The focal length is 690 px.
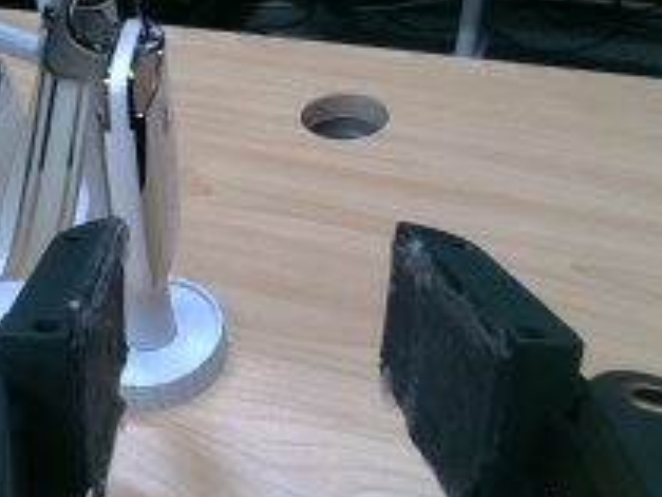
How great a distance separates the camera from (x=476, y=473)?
0.083 meters

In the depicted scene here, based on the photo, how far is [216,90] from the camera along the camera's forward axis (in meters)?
0.434

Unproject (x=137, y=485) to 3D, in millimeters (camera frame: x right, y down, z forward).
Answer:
(-68, 84, 233)

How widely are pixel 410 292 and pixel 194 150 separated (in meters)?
0.305

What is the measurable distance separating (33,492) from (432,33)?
197.3 centimetres

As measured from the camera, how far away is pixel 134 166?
166mm

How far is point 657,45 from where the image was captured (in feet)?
6.127

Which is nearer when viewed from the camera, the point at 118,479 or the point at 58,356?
the point at 58,356

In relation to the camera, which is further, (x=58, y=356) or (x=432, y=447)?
(x=432, y=447)

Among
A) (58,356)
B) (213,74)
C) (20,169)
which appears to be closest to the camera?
(58,356)

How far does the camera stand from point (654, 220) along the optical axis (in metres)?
0.344

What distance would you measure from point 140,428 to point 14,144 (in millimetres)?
132

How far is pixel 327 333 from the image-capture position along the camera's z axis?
288 mm

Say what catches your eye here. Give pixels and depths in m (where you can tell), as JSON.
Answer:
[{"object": "metal ring", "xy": [77, 30]}, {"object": "slim upright post", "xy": [150, 318], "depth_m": 0.253}]

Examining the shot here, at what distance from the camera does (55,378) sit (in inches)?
2.76

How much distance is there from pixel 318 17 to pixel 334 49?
159.1cm

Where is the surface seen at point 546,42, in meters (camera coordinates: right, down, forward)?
(0.535, -0.526, 1.889)

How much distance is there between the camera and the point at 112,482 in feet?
0.768
